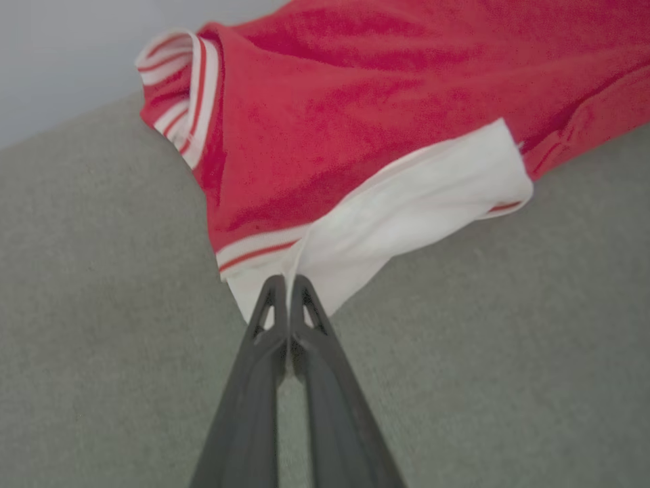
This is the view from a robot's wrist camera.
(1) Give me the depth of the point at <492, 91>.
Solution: approximately 23.6 centimetres
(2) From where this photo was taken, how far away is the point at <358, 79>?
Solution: approximately 21.2 centimetres
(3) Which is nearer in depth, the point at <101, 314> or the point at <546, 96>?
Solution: the point at <101, 314>
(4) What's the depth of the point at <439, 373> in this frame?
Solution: approximately 18.9 centimetres
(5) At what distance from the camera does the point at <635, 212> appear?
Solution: approximately 22.8 centimetres
